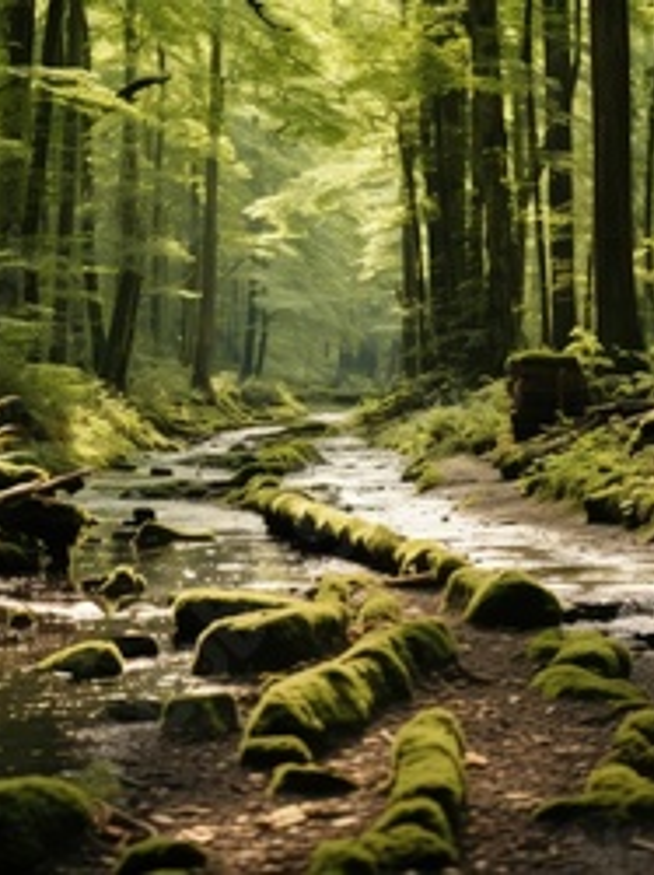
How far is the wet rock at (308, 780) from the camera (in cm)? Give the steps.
Edges: (269, 783), (356, 783)
Actual span ≈ 36.3 cm
Span in pixels = 356 - 269 = 87 px
Focal length ≈ 1250 px
Depth = focal length * actual span / span in pixels = 1250 * 36.3 / 87 = 521.6 cm
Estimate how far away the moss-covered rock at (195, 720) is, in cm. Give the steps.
Edges: (160, 720), (239, 715)
Actual span ≈ 39.0 cm
Span in pixels = sqrt((239 - 160)^2 + (720 - 715)^2) = 79 px
Depth = focal length * actual span / span in pixels = 1250 * 39.0 / 79 = 617.1 cm
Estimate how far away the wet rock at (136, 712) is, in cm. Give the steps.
Edges: (103, 710), (162, 710)
Actual span ≈ 30.6 cm
Span in pixels = 162 - 103 = 59 px
Depth = focal length * actual span / span in pixels = 1250 * 30.6 / 59 = 648.3 cm
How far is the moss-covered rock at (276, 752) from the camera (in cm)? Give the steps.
Edges: (237, 754), (312, 751)
Actual span ≈ 33.5 cm
Span in pixels = sqrt((312 - 237)^2 + (754 - 751)^2) = 75 px
Depth = focal length * actual span / span in pixels = 1250 * 33.5 / 75 = 558.3 cm
